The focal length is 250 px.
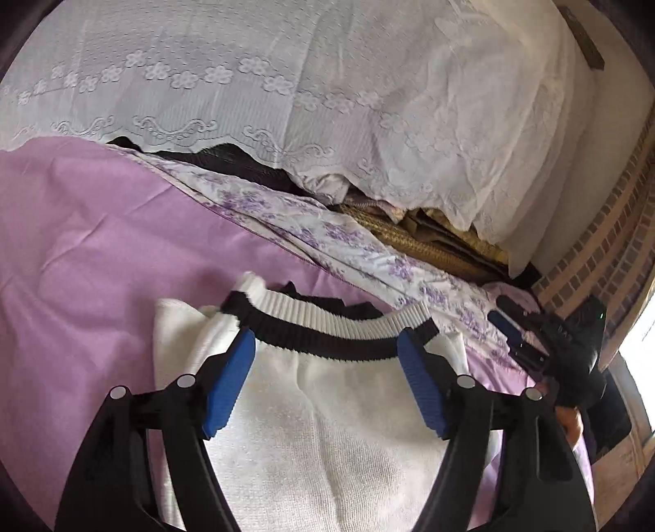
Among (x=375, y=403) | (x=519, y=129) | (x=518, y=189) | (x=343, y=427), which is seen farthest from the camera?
(x=518, y=189)

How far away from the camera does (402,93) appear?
37.0cm

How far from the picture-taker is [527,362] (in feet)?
0.743

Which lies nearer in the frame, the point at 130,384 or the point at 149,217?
the point at 130,384

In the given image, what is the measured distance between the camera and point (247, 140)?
411 mm

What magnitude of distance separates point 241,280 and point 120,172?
249 millimetres

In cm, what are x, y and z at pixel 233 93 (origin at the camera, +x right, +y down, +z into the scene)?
(-16.3, -30.9, 34.5)

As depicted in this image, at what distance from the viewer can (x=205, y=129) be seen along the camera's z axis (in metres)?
0.373

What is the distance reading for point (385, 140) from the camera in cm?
42.1

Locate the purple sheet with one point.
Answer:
(82, 254)

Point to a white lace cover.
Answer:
(328, 102)

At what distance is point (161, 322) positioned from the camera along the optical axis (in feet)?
0.511

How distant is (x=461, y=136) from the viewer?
413mm

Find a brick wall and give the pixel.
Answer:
(606, 254)

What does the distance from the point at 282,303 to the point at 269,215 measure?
0.156 metres

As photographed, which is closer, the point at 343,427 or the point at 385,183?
the point at 343,427

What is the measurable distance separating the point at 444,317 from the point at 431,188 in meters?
0.273

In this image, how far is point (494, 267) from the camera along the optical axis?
0.665 metres

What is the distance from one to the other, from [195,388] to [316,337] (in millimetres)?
164

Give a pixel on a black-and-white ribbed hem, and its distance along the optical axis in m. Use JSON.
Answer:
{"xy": [328, 323], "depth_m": 0.250}

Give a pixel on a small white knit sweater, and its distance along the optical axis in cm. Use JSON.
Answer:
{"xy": [328, 430], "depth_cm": 16.3}

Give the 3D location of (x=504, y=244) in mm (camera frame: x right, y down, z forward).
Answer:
(553, -75, 635)
